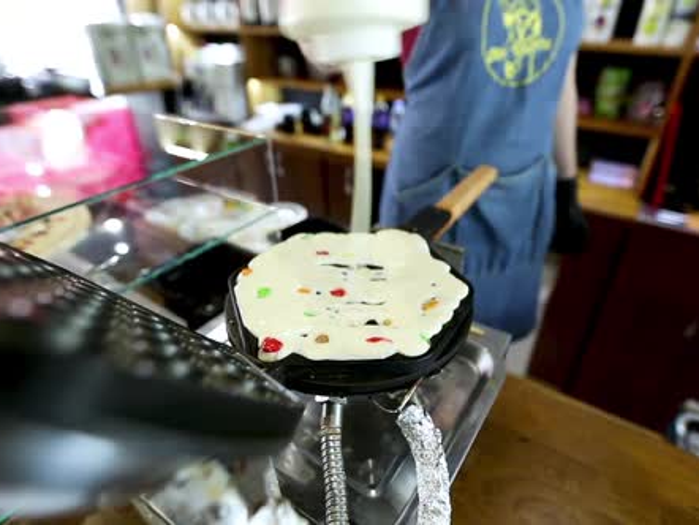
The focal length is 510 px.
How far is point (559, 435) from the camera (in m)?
0.527
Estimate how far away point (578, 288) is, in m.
1.146
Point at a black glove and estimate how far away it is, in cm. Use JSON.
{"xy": [568, 220], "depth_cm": 92.0}
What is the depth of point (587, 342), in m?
1.180
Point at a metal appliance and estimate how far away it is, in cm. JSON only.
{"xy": [217, 84], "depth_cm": 161.2}
